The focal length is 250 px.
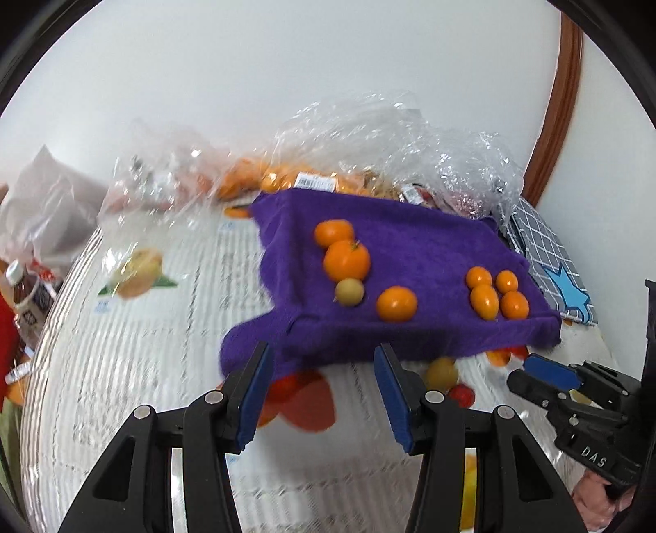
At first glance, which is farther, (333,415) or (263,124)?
(263,124)

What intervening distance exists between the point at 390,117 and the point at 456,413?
455 mm

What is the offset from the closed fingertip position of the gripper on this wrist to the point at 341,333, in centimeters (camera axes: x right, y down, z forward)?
(1.1, -0.3, 3.0)

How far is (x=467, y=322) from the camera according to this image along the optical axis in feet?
0.603

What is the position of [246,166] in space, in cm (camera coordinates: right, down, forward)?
(-11.9, -18.0, 34.6)

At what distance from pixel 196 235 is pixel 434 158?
397 millimetres

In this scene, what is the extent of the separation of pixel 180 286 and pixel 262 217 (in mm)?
129

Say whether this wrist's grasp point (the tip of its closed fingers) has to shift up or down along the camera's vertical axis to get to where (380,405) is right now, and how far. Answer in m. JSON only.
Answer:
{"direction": "down", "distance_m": 0.052}

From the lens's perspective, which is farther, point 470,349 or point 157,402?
point 470,349

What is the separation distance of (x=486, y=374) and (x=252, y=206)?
1.076 ft

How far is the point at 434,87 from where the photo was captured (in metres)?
0.346

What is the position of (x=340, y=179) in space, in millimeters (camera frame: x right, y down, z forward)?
(24, -152, 349)

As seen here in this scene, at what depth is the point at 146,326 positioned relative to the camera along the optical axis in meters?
0.167

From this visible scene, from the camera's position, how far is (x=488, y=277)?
251 mm

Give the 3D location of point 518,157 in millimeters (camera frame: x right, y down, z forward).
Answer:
(540, -350, 478)

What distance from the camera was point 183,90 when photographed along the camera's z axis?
0.273m

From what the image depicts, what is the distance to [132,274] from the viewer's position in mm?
195

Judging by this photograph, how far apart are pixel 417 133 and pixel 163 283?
44.5cm

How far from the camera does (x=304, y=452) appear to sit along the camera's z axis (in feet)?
0.426

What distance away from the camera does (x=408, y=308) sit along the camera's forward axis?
0.653 ft

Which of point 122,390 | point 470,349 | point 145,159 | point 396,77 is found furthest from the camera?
point 396,77

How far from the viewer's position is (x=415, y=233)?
0.337m

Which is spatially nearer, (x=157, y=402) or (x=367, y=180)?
(x=157, y=402)

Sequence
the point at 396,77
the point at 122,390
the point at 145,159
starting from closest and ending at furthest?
1. the point at 122,390
2. the point at 145,159
3. the point at 396,77

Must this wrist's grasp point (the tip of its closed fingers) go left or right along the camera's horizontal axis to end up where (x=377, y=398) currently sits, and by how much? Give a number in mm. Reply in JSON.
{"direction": "right", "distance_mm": 39}

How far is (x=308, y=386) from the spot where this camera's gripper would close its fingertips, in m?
0.050

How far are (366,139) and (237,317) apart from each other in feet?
1.137
